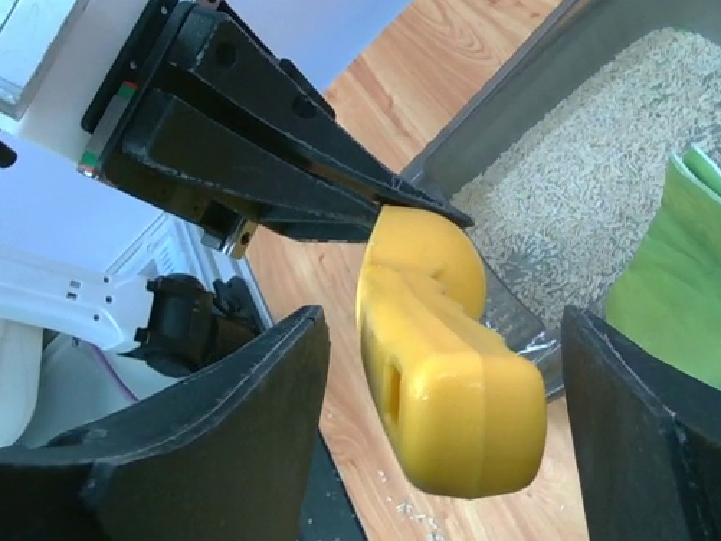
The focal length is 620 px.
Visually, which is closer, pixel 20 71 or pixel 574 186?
pixel 20 71

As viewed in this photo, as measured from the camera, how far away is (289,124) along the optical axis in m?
0.214

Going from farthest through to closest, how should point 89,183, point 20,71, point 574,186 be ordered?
point 89,183, point 574,186, point 20,71

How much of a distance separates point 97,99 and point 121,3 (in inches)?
1.16

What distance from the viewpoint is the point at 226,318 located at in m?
0.694

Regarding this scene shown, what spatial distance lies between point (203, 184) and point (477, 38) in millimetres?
554

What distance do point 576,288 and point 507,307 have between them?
0.081 meters

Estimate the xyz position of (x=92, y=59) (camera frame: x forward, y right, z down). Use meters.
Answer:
(0.193, -0.079, -0.063)

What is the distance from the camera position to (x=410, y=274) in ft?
0.617

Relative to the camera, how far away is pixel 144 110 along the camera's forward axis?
0.193 m

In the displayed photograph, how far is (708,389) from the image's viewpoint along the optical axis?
88mm

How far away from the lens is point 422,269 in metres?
0.201

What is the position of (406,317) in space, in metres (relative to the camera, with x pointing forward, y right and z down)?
(0.127, 0.010, 0.010)

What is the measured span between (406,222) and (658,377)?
133mm

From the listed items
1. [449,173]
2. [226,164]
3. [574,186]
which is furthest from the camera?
[449,173]

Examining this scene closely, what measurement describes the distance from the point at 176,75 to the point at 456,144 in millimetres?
394

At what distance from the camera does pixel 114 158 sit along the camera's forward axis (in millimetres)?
197

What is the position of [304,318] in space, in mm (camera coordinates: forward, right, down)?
(135, -11, 10)

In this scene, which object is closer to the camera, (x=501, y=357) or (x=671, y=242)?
(x=501, y=357)

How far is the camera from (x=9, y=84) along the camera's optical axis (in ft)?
0.502

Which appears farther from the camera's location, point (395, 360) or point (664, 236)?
point (664, 236)

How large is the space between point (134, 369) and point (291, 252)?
26.9 centimetres

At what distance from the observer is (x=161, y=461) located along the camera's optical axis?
0.068 m
